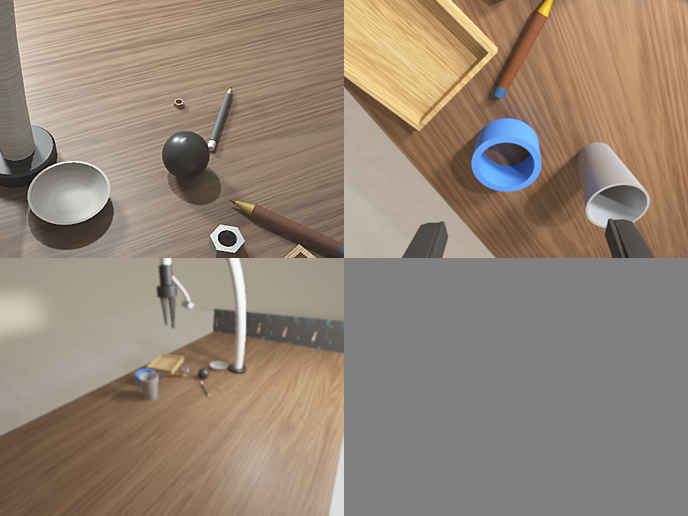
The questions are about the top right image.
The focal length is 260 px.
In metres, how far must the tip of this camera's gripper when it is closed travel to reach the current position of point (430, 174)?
0.35

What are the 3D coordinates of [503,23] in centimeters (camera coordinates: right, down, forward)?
(-1.5, -12.4, 30.3)

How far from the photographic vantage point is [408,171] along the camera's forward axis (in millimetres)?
1313

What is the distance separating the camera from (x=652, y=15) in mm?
298

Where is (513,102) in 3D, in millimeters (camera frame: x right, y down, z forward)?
(-3, -37, 354)

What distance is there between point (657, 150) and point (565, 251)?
0.28 metres

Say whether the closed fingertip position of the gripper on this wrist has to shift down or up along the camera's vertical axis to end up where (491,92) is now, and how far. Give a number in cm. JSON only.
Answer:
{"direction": "up", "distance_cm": 8.8}

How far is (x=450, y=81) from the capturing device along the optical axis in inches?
13.22

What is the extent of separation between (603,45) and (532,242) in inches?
15.24

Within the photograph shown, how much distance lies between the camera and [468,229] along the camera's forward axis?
153.6 cm

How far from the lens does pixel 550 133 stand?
0.38 meters

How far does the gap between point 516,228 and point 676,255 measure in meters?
0.35

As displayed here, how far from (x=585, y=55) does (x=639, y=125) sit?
0.14 metres

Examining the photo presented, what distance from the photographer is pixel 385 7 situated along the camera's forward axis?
0.29 metres

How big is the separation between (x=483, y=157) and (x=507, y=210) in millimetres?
133

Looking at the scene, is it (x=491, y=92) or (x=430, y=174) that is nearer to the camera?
(x=491, y=92)

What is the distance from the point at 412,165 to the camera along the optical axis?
129.4 centimetres

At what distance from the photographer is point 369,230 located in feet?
5.04

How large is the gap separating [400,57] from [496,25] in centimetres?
12.5

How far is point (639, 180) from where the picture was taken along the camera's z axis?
427 millimetres

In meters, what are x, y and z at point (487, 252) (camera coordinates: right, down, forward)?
(-0.180, 0.786, 1.647)
